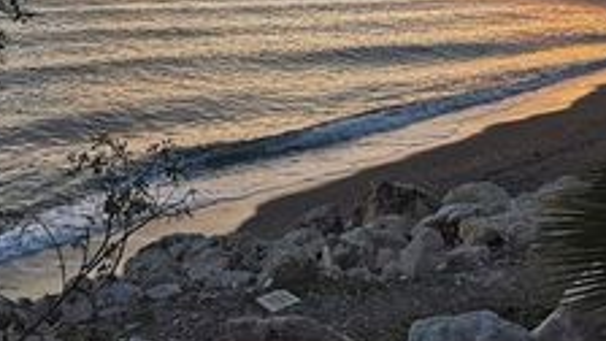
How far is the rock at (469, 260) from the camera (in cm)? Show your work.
Opposite edges: (445, 260), (491, 257)
Real size ≈ 34.6 cm
Size in the image = √((491 − 445)² + (260 − 257)²) = 46 px
Focal length ≈ 1280 px
Distance = focal length × real size ÷ size in the image = 1280 × 34.6 ÷ 46 = 962.8 cm
